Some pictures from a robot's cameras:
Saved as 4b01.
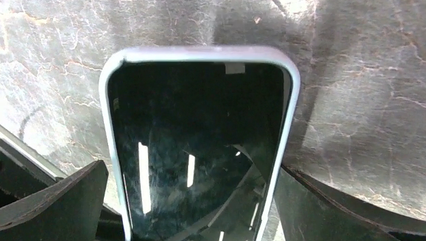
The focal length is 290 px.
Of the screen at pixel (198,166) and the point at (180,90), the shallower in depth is the point at (180,90).
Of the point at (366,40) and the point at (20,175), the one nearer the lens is the point at (366,40).
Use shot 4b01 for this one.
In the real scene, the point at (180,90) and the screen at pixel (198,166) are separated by 38 mm, point to point.
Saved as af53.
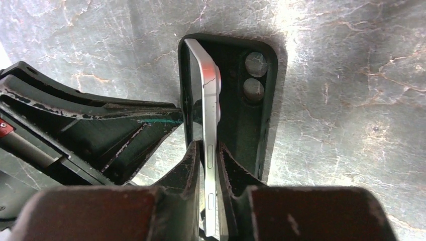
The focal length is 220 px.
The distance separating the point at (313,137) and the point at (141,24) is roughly 165 mm.
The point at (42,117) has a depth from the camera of 128 mm.
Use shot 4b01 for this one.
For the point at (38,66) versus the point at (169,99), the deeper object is the point at (38,66).
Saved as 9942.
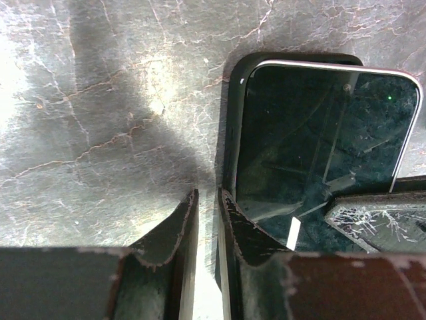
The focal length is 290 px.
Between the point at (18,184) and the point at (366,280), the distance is 124 mm.
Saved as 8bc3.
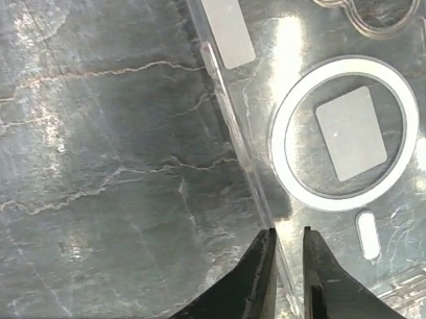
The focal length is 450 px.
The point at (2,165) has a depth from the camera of 143 mm.
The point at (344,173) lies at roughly 158 mm from the camera.
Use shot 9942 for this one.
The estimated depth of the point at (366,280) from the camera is 31 mm.
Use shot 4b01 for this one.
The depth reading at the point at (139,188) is 133 mm.
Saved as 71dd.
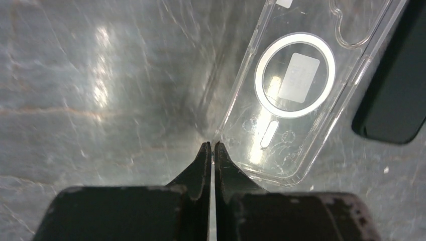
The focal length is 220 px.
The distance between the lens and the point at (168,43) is 140 mm.
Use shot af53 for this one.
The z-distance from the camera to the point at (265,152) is 169 mm.
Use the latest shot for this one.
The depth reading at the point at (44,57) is 126 mm.
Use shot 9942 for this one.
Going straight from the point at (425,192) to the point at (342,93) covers 53 mm.
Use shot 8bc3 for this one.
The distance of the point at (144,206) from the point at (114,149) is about 21 mm.
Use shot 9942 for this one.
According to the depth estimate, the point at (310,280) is 31 mm from the camera.
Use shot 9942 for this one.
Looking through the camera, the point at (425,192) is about 116 mm away.
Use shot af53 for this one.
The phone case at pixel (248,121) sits 164 mm from the camera.
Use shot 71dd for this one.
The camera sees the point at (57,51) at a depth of 126 mm.
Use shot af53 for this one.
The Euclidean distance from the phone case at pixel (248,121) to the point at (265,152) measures 29 mm.
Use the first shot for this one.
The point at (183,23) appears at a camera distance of 148 mm.
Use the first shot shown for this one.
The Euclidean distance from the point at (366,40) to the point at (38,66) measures 254 mm.
